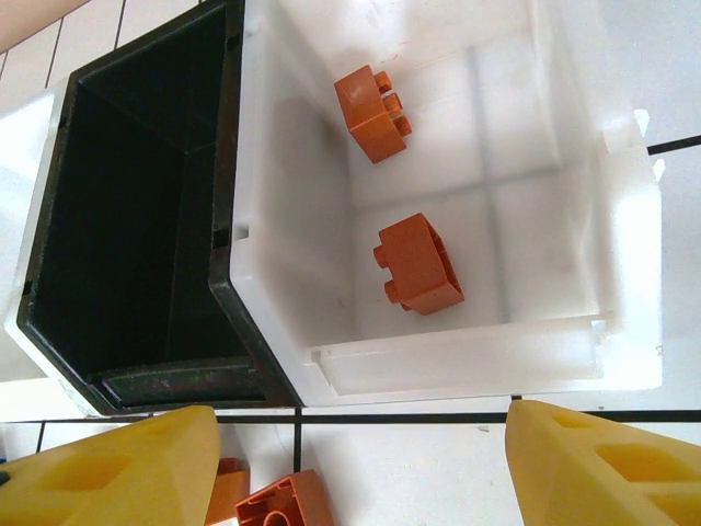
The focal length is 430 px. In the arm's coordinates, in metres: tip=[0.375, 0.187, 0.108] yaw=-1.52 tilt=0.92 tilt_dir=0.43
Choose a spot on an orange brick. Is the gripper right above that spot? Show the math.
Orange brick: at (290, 505)
Going straight down, the gripper lands at: (462, 429)
Error right in the image ≈ -0.068 m
Error up in the image ≈ -0.029 m
Image right, in the arm's axes = (cos(yaw), sin(yaw)) = (cos(-1.52), sin(-1.52)) = (0.051, -0.999)
Image up, in the arm's axes = (-sin(yaw), cos(yaw)) = (0.999, 0.051)
Move = error right · image right + error up · image up = -0.068 · (0.051, -0.999) + (-0.029) · (0.999, 0.051) = (-0.032, 0.066) m
New position = tip + move = (0.375, 0.187) + (-0.032, 0.066) = (0.343, 0.253) m
Length of the move = √((-0.032)² + 0.066²) = 0.073 m
Lined up (within 0.02 m)? 0.073 ≥ 0.02, so no
